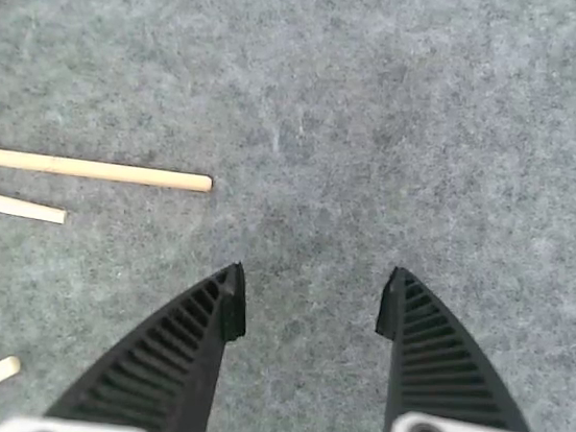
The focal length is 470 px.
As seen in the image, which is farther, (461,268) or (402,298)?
(461,268)

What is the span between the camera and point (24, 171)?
0.516 feet

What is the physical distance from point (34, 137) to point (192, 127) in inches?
2.13

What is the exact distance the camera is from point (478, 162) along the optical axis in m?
0.18

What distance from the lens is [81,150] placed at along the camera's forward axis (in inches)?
6.38

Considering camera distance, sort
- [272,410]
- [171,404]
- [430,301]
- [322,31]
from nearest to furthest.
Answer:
1. [171,404]
2. [430,301]
3. [272,410]
4. [322,31]

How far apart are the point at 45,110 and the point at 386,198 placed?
12.6 cm

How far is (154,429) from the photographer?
0.08 m

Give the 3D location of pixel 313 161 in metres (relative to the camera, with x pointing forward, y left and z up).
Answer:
(0.173, -0.009, 0.020)

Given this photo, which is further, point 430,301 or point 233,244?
point 233,244

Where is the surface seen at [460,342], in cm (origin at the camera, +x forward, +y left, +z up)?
(10.5, -3.7, -2.7)

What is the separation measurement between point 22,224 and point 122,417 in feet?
0.33

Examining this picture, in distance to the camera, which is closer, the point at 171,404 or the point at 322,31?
the point at 171,404

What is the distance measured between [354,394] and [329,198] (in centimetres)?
6.6

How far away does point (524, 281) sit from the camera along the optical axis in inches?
6.97

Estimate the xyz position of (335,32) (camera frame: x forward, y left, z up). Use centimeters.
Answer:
(18.5, -1.9, 7.2)

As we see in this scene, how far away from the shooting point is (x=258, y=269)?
0.16m

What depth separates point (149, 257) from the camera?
158 mm

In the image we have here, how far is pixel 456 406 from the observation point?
0.290 ft

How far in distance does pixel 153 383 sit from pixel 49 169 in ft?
0.33

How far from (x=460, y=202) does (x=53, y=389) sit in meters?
0.15

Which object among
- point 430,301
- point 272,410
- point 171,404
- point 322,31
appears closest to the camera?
point 171,404

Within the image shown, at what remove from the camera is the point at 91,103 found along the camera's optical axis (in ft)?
0.54
